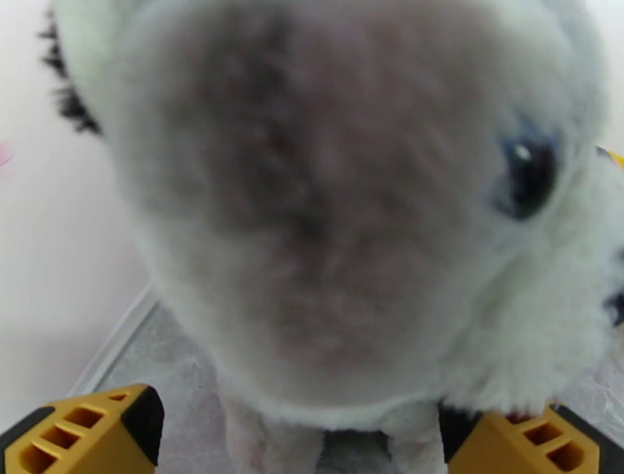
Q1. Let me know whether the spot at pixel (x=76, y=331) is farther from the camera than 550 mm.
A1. No.

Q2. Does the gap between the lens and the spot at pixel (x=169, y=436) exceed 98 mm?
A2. Yes.

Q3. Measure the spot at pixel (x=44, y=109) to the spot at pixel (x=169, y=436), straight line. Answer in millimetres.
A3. 255 mm.

